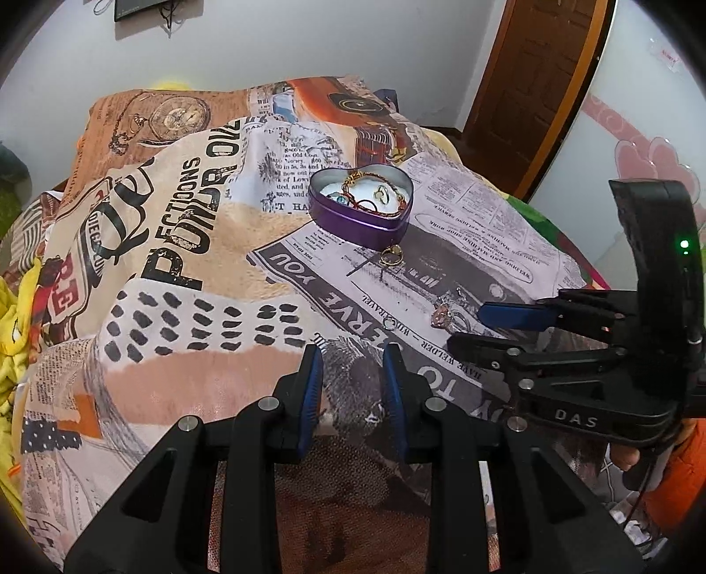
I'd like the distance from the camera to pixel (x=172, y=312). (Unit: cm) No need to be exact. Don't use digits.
Thirteen centimetres

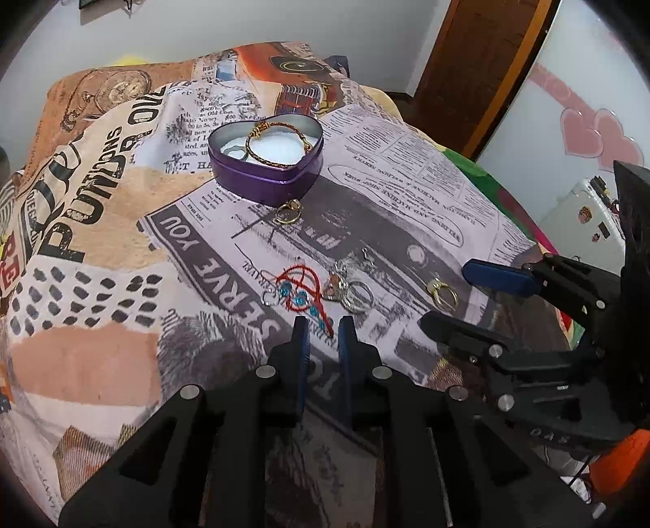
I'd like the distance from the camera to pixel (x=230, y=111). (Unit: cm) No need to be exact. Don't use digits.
Twenty-three centimetres

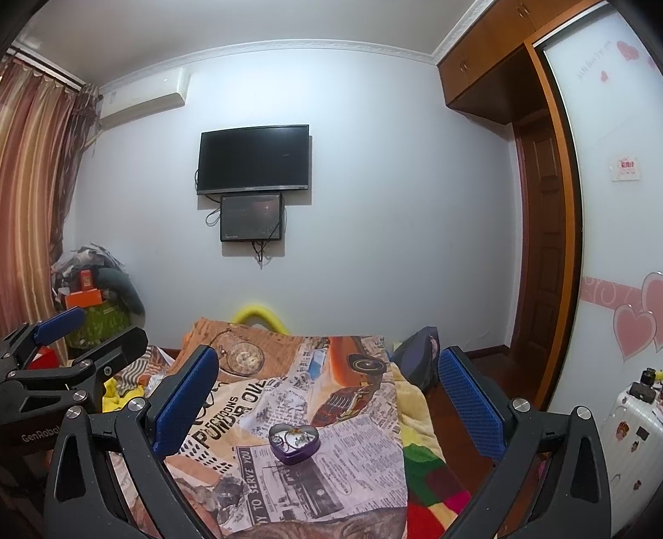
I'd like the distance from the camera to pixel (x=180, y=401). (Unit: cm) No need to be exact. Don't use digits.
Eight centimetres

